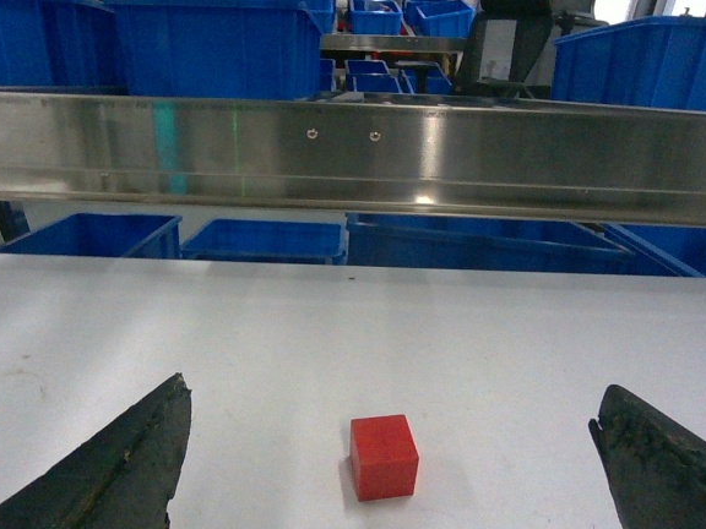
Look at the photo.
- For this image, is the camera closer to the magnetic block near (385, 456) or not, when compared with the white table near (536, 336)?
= yes
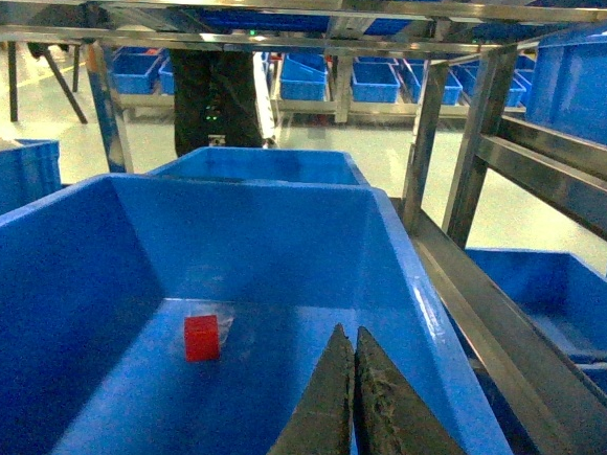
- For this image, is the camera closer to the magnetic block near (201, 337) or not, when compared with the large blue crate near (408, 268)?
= no
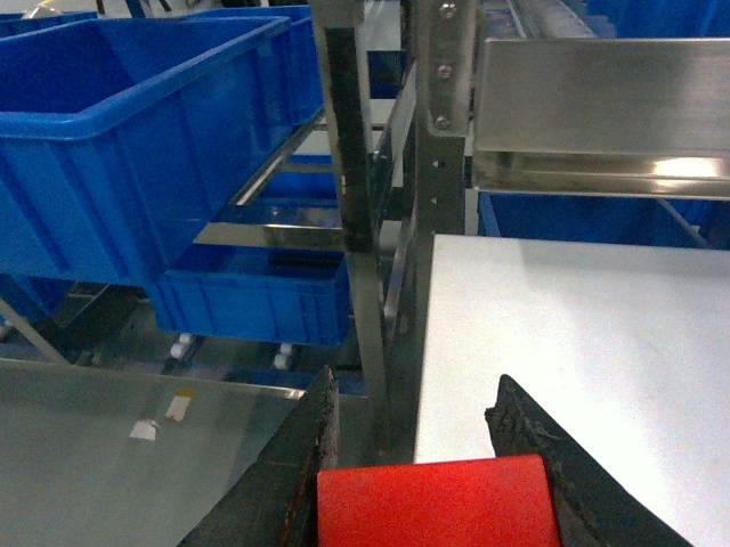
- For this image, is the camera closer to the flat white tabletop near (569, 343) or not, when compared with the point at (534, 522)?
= no
